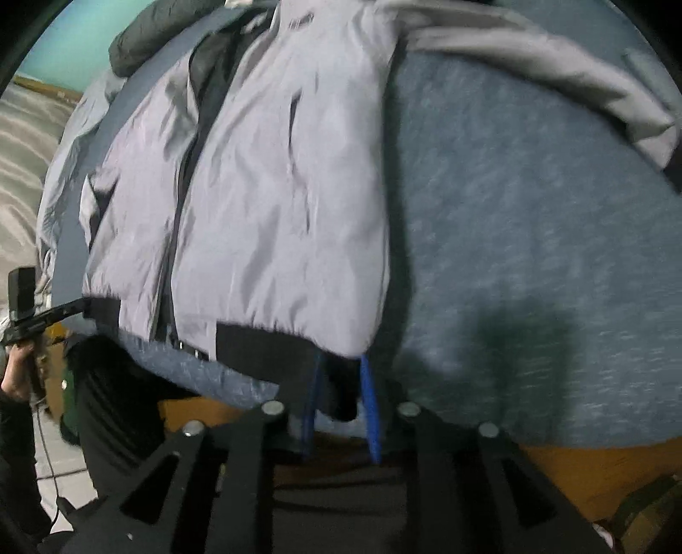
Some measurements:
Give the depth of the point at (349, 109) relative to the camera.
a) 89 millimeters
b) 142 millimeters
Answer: b)
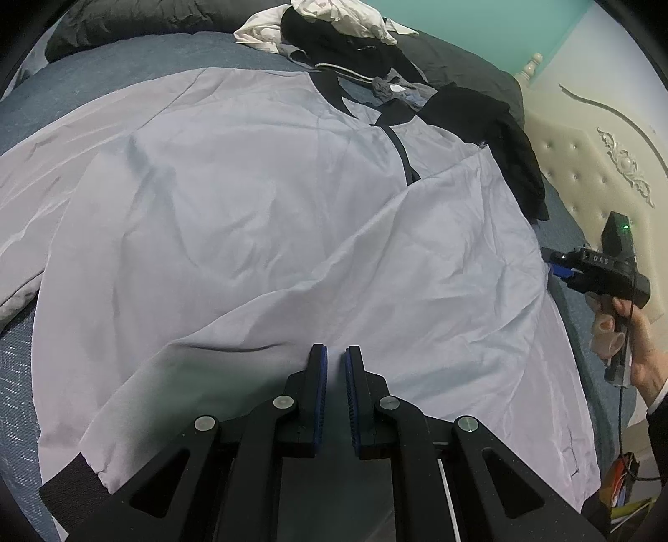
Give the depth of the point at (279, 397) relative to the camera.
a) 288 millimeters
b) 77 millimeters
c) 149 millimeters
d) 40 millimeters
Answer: b)
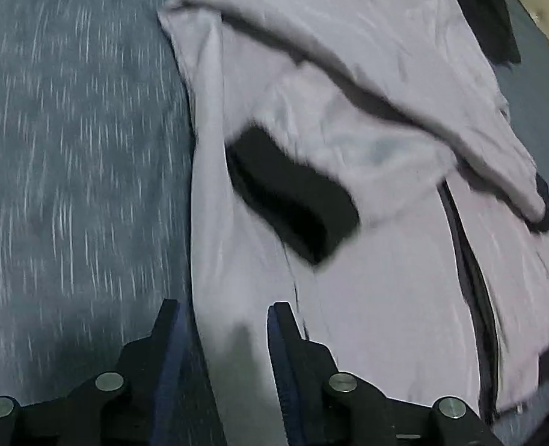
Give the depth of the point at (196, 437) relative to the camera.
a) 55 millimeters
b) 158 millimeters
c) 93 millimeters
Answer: b)
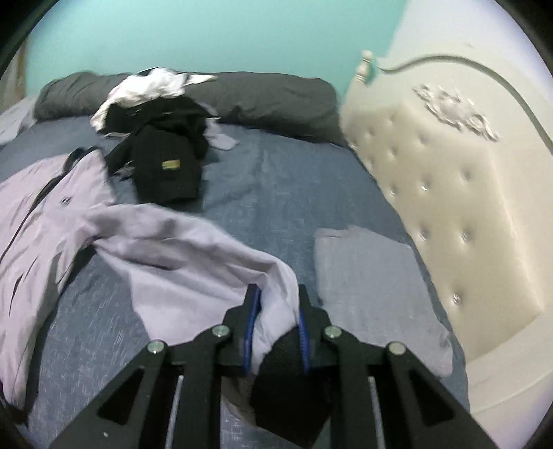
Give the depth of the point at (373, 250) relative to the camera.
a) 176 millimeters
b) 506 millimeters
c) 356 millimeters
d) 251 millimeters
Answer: c)
